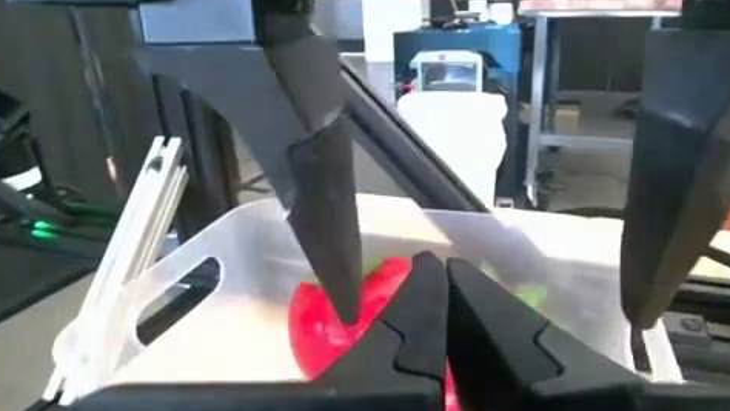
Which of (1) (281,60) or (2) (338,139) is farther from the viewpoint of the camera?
(2) (338,139)

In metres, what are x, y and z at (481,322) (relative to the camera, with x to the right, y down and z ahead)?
(0.018, 0.018, 0.077)

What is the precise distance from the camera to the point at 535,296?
24.4 centimetres

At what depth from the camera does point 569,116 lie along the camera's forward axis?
2556 millimetres

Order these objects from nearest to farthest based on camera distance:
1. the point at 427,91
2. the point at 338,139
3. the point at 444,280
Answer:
the point at 444,280
the point at 338,139
the point at 427,91

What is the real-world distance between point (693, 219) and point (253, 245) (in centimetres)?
22.2

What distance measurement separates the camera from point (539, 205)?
90.84 inches

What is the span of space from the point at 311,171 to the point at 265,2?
0.118 feet

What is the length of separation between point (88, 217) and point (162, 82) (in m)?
0.206

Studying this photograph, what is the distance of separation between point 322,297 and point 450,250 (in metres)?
0.074

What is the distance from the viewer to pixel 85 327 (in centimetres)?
27.9

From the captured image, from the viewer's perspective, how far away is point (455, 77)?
222.8cm

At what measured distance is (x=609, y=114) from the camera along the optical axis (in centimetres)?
253.4

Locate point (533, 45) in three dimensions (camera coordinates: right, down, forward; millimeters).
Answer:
(746, -707, 2137)

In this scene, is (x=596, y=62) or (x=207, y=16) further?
(x=596, y=62)

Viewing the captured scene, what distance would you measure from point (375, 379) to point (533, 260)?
19.8cm

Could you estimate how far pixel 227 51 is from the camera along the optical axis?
9.3 cm

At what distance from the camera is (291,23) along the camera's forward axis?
108 millimetres

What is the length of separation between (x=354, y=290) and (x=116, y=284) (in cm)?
20.5

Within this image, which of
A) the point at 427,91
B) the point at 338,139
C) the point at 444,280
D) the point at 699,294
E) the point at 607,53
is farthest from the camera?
the point at 607,53

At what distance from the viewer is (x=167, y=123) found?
31.2 centimetres

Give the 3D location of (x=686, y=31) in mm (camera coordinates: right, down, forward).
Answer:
(69, -37, 101)

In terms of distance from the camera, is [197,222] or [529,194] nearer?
[197,222]
